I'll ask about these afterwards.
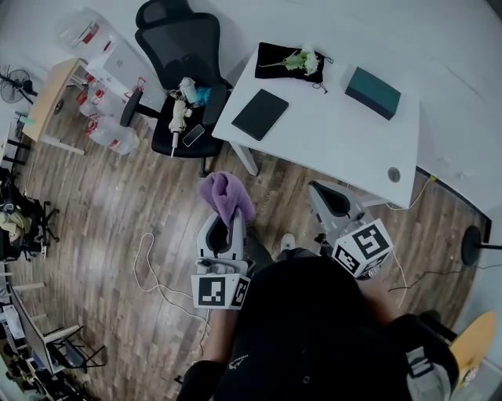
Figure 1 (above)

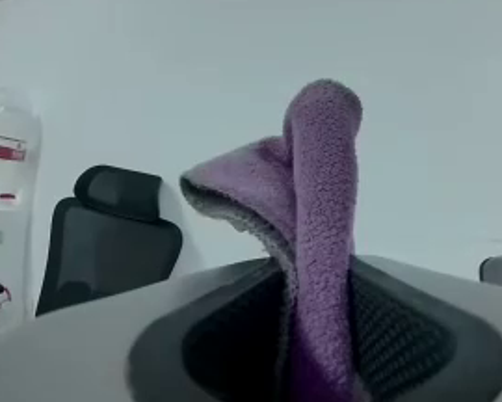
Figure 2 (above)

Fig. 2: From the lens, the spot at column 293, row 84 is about 940 millimeters away.
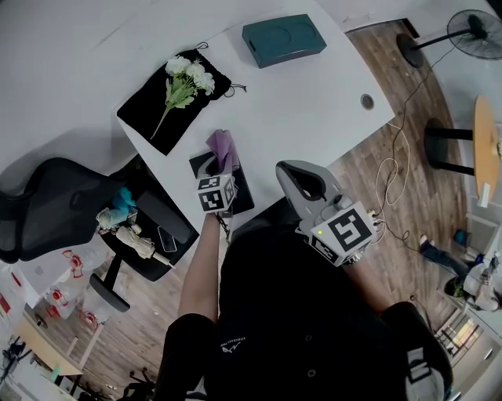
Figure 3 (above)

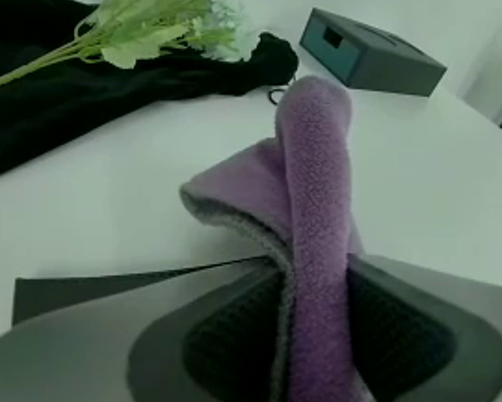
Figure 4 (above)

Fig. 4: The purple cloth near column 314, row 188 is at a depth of 96 millimeters.
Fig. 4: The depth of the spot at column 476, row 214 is 224 millimeters.
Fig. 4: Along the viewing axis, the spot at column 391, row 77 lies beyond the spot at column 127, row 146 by 182 millimeters.
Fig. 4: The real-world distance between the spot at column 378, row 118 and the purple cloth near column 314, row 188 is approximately 266 millimeters.
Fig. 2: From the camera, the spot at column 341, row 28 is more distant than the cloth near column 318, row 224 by 777 millimeters.
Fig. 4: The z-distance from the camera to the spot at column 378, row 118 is 307 millimeters.
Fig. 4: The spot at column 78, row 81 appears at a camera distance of 180 millimeters.
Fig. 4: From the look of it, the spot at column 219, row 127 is 214 millimeters from the camera.
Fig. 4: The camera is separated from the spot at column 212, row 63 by 222 millimeters.
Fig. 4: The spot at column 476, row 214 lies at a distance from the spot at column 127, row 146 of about 305 millimeters.
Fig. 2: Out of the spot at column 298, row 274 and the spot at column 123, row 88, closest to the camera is the spot at column 298, row 274.
